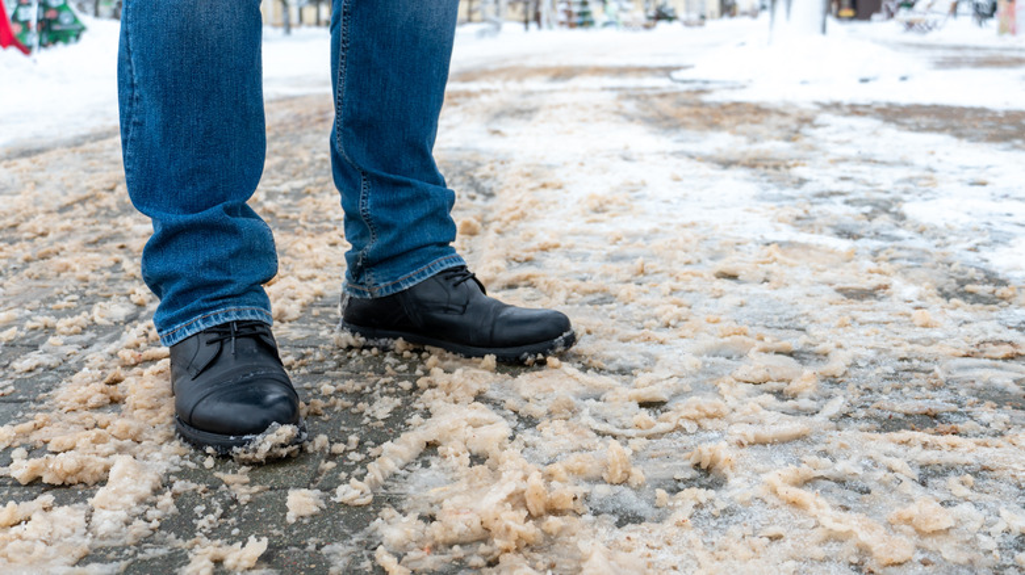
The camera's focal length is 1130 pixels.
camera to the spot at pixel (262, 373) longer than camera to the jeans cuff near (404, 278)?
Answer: Nope
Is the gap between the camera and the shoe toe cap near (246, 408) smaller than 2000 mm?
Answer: Yep
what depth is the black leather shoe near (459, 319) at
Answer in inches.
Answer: Somewhere near 51.1 in.
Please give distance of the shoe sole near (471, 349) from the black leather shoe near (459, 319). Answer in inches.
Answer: About 1.5 in apart.
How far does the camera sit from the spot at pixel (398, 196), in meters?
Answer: The spot at pixel (398, 196) sits about 1.280 m away.
